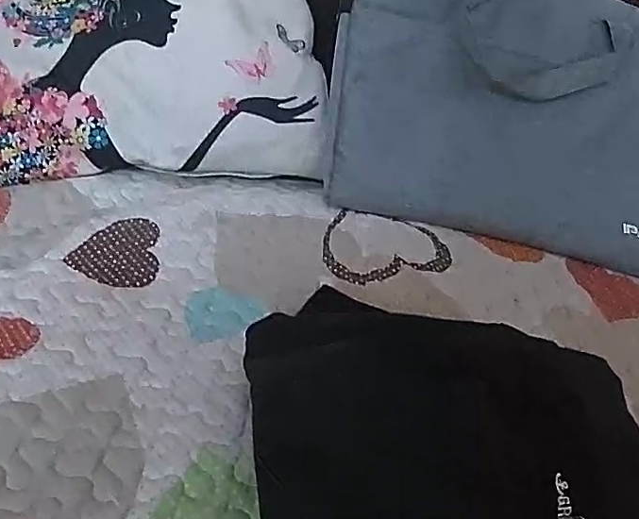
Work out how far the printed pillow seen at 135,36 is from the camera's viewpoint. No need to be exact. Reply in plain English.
The camera sees the printed pillow seen at 135,36 at a depth of 18 inches.
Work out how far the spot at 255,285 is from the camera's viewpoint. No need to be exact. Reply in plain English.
The camera sees the spot at 255,285 at a depth of 15 inches.
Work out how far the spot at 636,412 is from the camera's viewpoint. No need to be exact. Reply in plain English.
The camera sees the spot at 636,412 at a depth of 13 inches.
